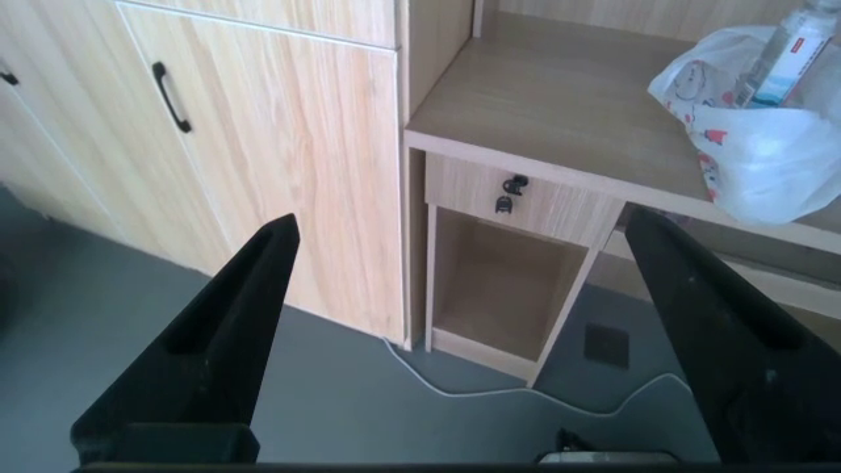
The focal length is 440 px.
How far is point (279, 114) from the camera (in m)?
0.61
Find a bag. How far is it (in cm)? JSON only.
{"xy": [769, 149], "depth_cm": 41.8}
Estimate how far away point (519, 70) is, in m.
0.67
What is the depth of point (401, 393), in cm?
96.2
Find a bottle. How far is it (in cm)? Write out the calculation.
Location: (804, 33)
Endpoints: (771, 40), (807, 68)
Apparent span = sqrt((807 - 771)^2 + (68 - 40)^2) = 46 px
Actual span ≈ 5.0 cm
Depth = focal length * actual span / apparent span = 440 * 5.0 / 46 = 47.8 cm
